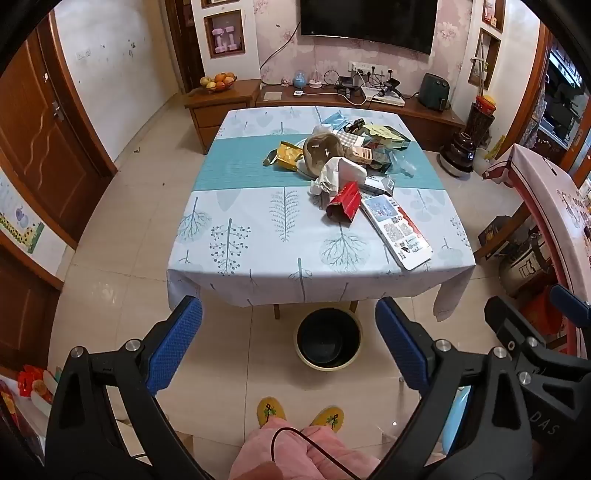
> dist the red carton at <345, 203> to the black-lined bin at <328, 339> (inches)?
I'd say 27.4 in.
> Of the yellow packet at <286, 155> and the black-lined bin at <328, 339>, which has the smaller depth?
That's the yellow packet.
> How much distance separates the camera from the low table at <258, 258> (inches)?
It's about 16.4 in away.
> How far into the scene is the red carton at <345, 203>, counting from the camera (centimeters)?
Approximately 43.4 cm.
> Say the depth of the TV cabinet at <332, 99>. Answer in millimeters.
1495 mm.
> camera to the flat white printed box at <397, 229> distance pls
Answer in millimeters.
426 mm or so.
